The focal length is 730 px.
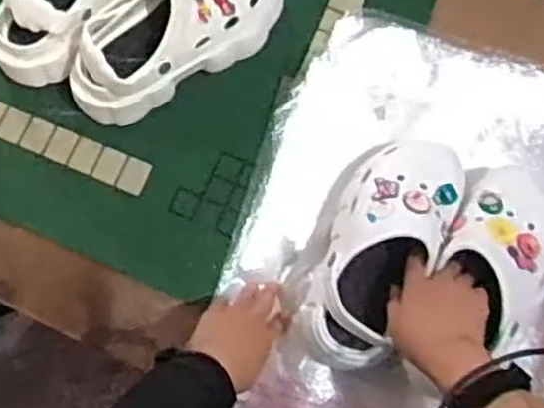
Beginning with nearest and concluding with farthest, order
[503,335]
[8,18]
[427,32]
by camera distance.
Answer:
[503,335] < [8,18] < [427,32]

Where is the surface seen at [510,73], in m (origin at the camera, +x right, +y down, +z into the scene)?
(0.262, -0.144, 0.826)

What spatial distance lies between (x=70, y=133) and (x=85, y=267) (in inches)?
6.00

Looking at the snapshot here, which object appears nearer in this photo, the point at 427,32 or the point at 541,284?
the point at 541,284

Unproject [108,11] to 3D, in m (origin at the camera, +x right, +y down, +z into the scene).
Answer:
(-0.175, -0.207, 0.770)

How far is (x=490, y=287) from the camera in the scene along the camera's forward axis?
2.258ft

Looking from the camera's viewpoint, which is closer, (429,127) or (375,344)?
(375,344)

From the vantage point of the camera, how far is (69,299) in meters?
0.769

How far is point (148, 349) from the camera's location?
0.768 metres

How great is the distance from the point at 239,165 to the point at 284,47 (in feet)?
0.505

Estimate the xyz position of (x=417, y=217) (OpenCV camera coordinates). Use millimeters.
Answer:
(137, 12, 709)

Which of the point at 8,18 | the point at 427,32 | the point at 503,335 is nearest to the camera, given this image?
the point at 503,335

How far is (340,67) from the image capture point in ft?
2.552

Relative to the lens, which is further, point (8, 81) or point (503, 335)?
point (8, 81)

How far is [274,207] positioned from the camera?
783mm

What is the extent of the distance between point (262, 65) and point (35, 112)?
268mm

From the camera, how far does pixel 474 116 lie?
2.667 feet

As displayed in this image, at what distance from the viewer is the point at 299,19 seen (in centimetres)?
84.9

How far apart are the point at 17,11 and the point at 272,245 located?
0.365m

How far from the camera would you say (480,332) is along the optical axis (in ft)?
2.118

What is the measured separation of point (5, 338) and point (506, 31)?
0.979 meters

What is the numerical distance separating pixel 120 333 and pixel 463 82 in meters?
0.463

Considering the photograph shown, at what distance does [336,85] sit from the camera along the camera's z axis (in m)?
0.780
